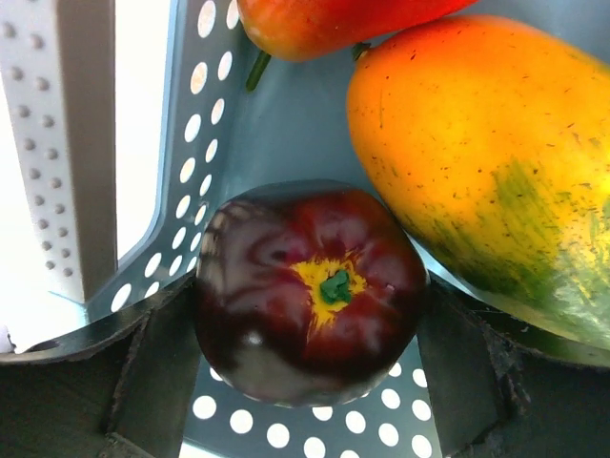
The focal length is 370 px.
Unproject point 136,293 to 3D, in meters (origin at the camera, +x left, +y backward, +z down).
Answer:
(0.055, -0.118, 0.020)

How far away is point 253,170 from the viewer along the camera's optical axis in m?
0.155

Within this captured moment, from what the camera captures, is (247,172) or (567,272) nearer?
(567,272)

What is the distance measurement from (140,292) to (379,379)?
0.079 metres

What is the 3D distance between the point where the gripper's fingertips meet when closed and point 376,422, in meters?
0.067

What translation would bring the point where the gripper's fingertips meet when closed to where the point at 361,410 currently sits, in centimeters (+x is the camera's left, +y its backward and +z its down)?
(-2.1, -0.7, 5.7)

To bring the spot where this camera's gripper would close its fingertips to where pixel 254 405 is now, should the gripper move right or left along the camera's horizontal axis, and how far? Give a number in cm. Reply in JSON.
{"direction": "left", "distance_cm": 2.2}

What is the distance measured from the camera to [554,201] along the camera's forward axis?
76 millimetres

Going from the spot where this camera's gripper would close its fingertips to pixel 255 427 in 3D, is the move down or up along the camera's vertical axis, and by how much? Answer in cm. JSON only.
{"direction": "down", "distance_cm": 5.5}

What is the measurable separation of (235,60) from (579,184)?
9.8cm

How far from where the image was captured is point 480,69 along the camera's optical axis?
0.081 metres

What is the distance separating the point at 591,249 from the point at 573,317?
0.020 metres

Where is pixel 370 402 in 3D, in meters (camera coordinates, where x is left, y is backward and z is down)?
(-0.026, -0.160, 0.075)

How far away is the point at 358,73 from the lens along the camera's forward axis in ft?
0.324

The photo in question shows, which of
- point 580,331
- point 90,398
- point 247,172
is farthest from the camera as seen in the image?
point 247,172

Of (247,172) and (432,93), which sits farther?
(247,172)

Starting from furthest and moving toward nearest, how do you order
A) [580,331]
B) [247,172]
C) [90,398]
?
[247,172] > [580,331] > [90,398]

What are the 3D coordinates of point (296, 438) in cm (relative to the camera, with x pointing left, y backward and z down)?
(0.5, -14.1, 8.0)

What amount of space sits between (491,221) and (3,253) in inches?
10.43

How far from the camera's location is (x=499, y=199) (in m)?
0.080

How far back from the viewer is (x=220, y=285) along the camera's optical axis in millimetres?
94

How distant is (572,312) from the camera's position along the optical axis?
86 mm

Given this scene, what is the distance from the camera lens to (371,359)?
9.3 cm

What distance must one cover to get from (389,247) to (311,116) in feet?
0.208

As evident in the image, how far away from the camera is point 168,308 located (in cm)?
10.5

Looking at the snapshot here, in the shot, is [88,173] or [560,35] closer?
[88,173]

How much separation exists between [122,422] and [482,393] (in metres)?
0.081
